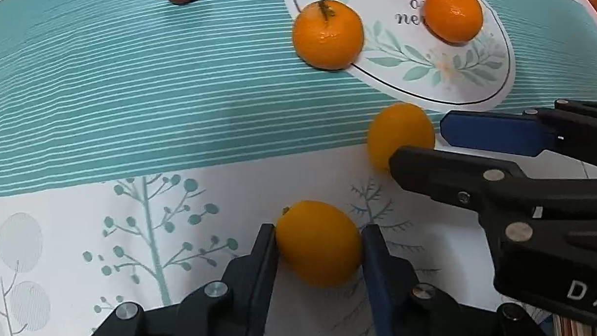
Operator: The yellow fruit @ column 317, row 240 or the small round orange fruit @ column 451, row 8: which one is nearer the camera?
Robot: yellow fruit
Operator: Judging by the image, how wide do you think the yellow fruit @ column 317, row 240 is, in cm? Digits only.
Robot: 2.8
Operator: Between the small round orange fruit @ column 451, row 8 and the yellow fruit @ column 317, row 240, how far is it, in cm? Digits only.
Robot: 17.3
